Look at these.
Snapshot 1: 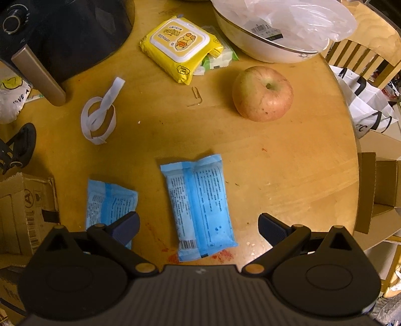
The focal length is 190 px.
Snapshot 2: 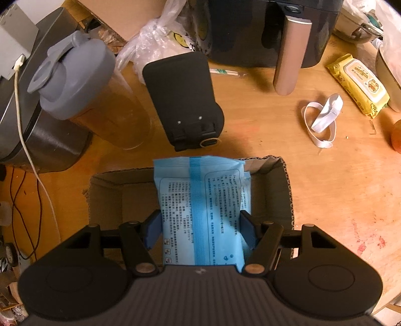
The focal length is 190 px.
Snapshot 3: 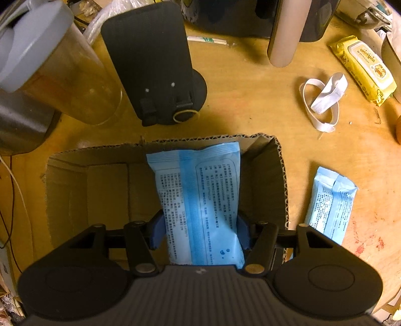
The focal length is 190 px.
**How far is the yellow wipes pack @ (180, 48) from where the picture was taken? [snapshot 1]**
22.3 cm.

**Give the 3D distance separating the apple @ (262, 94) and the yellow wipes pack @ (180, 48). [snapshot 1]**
13.4 cm.

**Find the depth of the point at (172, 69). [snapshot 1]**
23.7 cm.

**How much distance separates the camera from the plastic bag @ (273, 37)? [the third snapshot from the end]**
18.3 cm.

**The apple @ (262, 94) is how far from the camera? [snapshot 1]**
19.1 cm.

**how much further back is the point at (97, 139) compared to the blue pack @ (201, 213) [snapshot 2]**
17.1 cm.

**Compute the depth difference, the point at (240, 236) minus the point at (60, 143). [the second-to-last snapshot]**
-8.4 cm.

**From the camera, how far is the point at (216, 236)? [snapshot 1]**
21.3 cm.

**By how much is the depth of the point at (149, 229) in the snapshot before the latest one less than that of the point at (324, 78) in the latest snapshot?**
12.4 cm.

